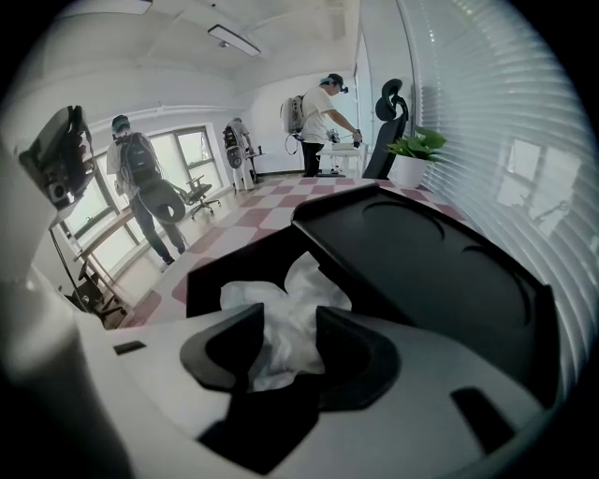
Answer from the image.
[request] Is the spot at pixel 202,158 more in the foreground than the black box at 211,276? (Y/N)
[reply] N
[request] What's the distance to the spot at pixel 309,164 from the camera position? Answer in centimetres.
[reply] 163.5 centimetres
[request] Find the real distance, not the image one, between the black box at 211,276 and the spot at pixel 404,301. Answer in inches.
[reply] 6.1 inches
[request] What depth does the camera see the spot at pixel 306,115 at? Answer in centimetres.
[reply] 124.3 centimetres
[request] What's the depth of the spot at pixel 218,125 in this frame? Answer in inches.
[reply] 110.1 inches
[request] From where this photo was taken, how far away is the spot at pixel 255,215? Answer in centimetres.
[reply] 32.6 centimetres
